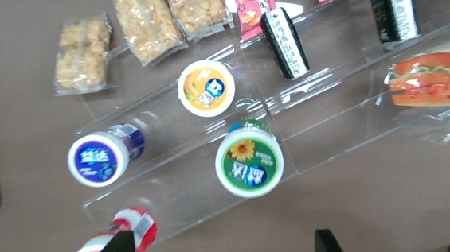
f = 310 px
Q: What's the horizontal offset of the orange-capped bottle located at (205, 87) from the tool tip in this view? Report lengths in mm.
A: 31 mm left
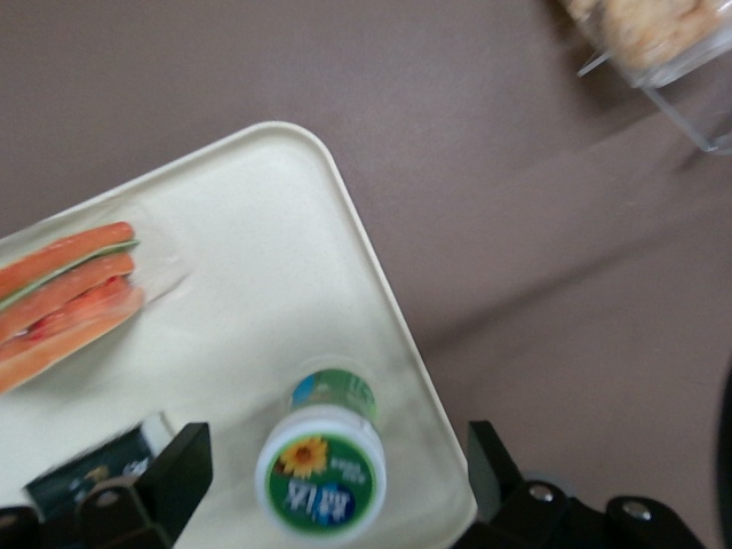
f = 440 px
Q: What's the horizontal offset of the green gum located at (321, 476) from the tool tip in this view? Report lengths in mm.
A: 10 mm left
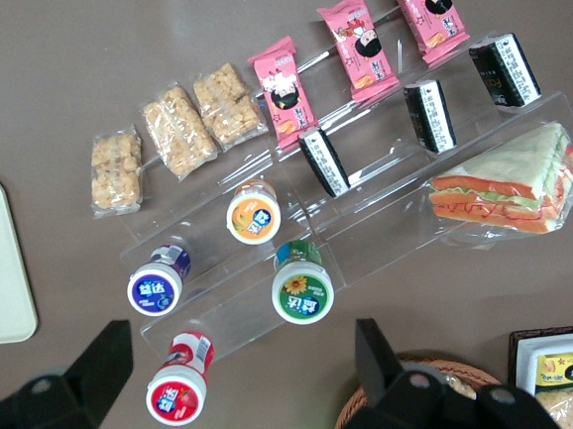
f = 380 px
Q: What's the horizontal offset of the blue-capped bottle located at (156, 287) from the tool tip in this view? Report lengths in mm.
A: 113 mm left
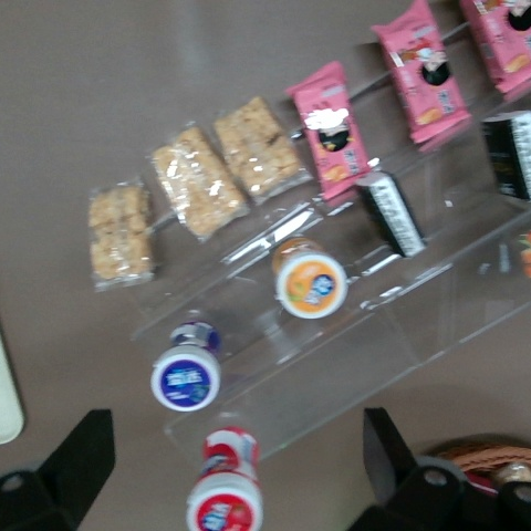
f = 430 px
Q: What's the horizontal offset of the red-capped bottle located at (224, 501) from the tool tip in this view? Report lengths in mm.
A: 25 mm left
